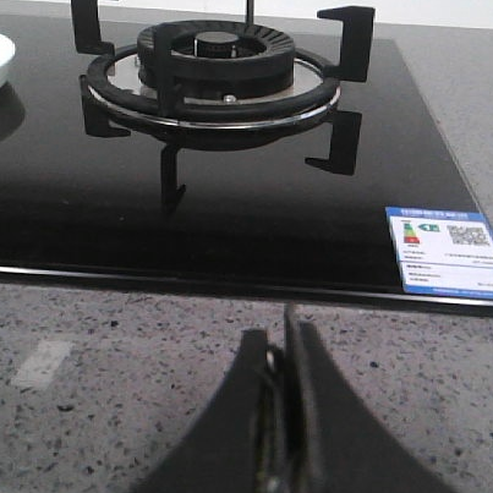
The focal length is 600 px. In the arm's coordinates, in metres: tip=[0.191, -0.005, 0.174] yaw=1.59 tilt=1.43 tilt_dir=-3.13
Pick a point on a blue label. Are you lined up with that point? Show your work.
Blue label: at (450, 250)
Where the gripper would land if lowered vertically: below the image
Gap right in the image ≈ 0.075 m
Gap up in the image ≈ 0.132 m
Image right, in the arm's axes = (cos(yaw), sin(yaw)) = (cos(1.59), sin(1.59)) = (-0.019, 1.000)
Image up, in the arm's axes = (-sin(yaw), cos(yaw)) = (-1.000, -0.019)
Move = gap right × image right + gap up × image up = 0.075 × (-0.019, 1.000) + 0.132 × (-1.000, -0.019) = (-0.133, 0.072) m
Goal = tip + move = (0.191, -0.005) + (-0.133, 0.072) = (0.058, 0.067) m
Distance to move = √((-0.133)² + 0.072²) = 0.151 m
Lined up (within 0.02 m)? 0.151 ≥ 0.02, so no
